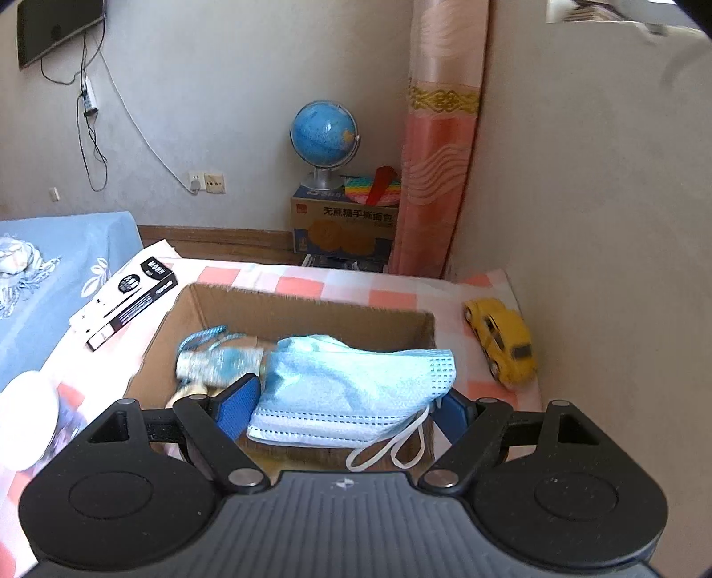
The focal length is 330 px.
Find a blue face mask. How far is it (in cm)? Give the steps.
Position in the image: (329, 394)
Opposite edges: (262, 394), (428, 413)
Size in the image = √((428 - 262)² + (413 - 394)²) = 167 px
Actual size ≈ 5.9 cm
Depth = focal length · actual size / size in the image = 330 · 5.9 / 167 = 11.7 cm
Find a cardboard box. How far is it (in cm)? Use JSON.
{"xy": [332, 225], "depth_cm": 99.9}
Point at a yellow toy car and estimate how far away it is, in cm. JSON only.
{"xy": [500, 330], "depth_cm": 30.5}
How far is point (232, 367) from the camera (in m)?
0.28
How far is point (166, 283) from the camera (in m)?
0.38
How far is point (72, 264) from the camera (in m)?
0.58
